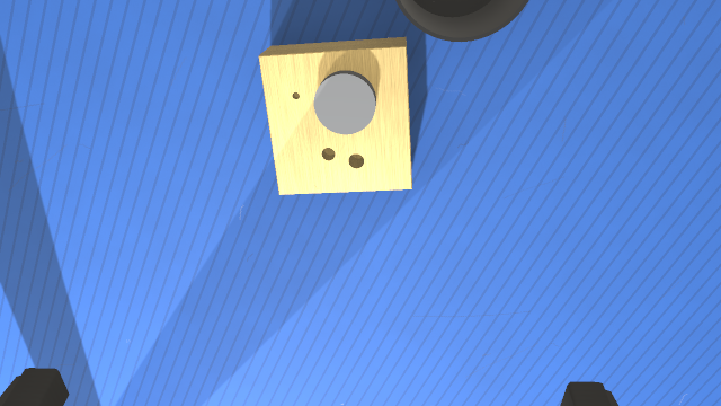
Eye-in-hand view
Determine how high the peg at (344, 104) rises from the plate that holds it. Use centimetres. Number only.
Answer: 1.0
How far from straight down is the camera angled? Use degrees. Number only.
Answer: 25
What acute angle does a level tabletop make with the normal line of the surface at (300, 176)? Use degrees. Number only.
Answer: 90
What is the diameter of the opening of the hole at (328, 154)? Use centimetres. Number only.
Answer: 0.8
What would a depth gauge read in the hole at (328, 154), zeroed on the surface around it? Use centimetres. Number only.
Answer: 1.0
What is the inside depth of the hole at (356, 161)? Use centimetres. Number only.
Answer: 1.8
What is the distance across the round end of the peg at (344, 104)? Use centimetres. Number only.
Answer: 3.6
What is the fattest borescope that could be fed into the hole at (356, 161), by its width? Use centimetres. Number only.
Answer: 1.0
